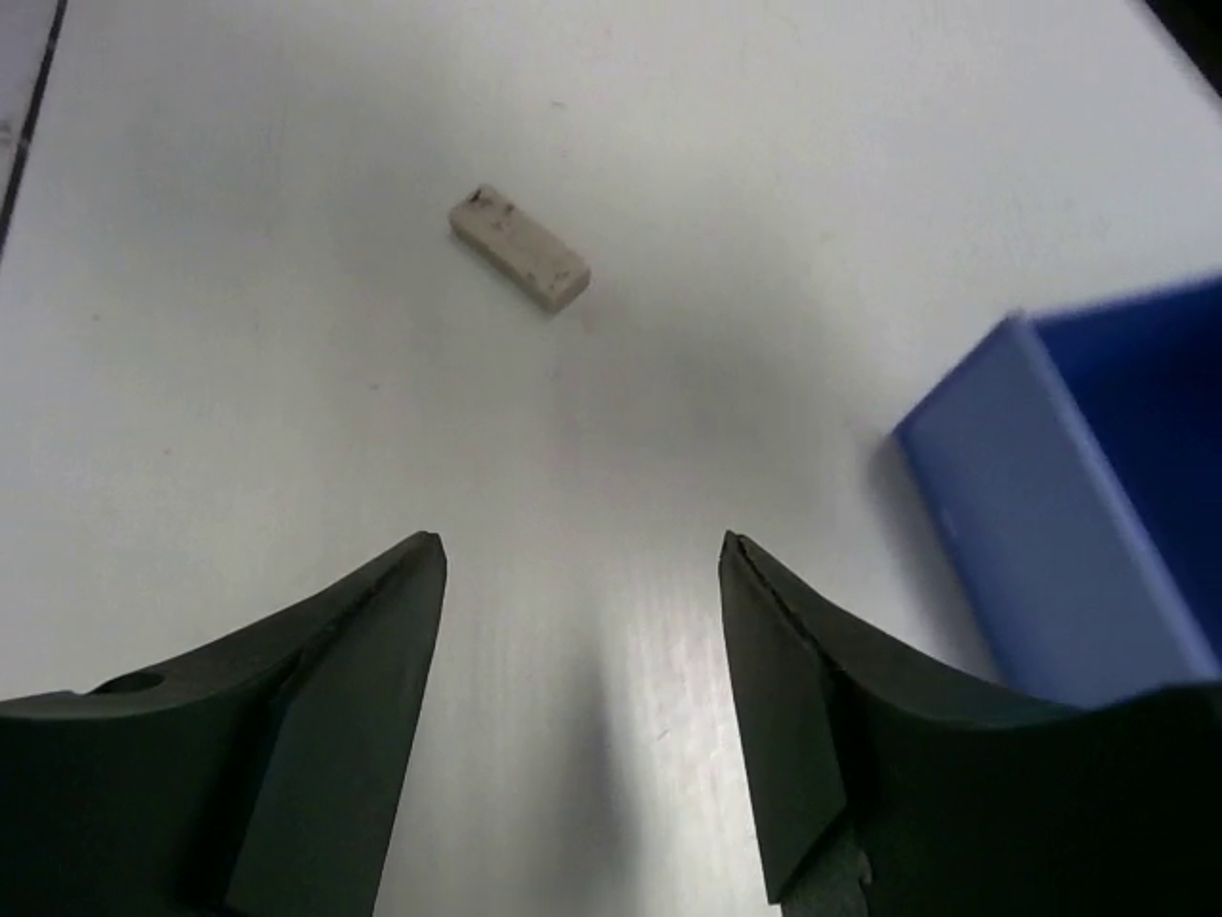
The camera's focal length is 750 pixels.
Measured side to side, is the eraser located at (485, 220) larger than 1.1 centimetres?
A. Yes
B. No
A
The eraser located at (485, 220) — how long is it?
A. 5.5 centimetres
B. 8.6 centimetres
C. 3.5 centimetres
A
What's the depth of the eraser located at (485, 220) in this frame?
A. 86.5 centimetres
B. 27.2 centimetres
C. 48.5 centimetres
B
